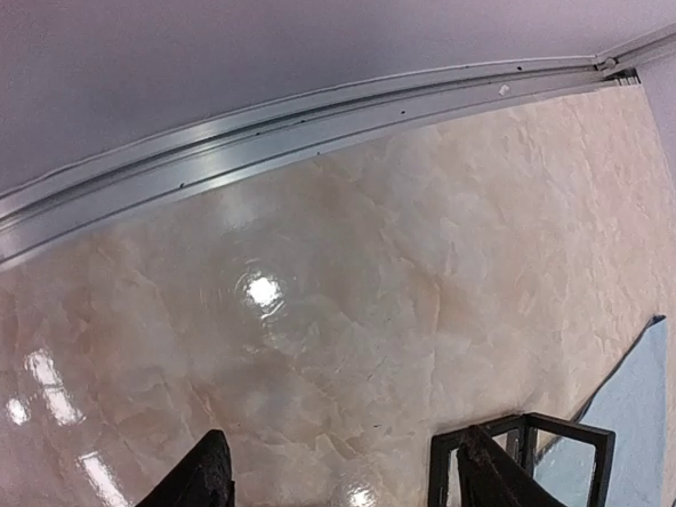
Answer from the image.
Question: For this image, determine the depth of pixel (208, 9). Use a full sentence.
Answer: Pixel (208, 9) lies at roughly 4.7 inches from the camera.

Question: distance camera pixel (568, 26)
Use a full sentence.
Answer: The estimated depth of pixel (568, 26) from the camera is 9.8 inches.

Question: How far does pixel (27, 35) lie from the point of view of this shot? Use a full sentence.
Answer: Pixel (27, 35) is at a depth of 3.2 inches.

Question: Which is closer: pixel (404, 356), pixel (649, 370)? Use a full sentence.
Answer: Comparing how far pixel (404, 356) and pixel (649, 370) are from the camera, the nearer is pixel (404, 356).

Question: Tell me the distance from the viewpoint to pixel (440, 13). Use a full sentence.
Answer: Pixel (440, 13) has a depth from the camera of 7.3 inches.

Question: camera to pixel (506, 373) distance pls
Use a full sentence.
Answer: Pixel (506, 373) lies at roughly 9.0 inches from the camera.

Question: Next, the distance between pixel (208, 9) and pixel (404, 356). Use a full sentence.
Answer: The actual distance between pixel (208, 9) and pixel (404, 356) is close to 7.1 inches.

